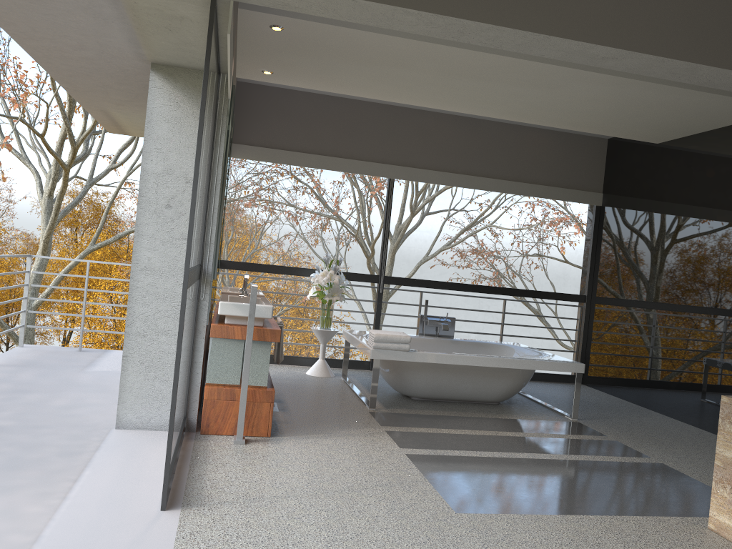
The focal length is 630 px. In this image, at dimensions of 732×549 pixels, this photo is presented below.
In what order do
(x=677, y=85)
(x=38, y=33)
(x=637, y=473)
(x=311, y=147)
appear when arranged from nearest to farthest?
(x=38, y=33)
(x=637, y=473)
(x=677, y=85)
(x=311, y=147)

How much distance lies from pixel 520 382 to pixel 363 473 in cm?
263

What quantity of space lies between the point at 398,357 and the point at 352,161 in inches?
104

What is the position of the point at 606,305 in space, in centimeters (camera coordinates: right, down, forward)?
(280, 44, 739)

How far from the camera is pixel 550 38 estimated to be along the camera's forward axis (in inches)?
116

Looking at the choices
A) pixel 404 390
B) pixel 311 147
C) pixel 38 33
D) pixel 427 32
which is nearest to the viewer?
pixel 427 32

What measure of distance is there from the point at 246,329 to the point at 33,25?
6.94ft

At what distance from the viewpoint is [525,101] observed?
5690mm

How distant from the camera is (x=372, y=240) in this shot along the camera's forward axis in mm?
19855

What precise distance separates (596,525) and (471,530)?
70 centimetres

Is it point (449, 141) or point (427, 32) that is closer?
point (427, 32)

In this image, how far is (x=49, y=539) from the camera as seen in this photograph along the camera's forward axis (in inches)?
97.0

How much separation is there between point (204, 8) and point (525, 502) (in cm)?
299

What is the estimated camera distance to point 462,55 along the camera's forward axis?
465cm

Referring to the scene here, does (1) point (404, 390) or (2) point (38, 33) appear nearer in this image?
(2) point (38, 33)

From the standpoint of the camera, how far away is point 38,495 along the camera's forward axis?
2.87 metres

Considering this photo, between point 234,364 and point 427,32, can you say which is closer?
point 427,32

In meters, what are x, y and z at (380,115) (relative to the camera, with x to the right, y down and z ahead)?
(0.16, -1.71, 7.10)

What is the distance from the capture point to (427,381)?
18.4 ft

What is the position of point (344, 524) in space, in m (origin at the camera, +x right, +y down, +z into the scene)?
(-0.10, 1.17, 2.88)

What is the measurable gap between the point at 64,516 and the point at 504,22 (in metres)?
2.88

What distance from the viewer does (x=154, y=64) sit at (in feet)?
13.0

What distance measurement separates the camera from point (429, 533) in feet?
9.44
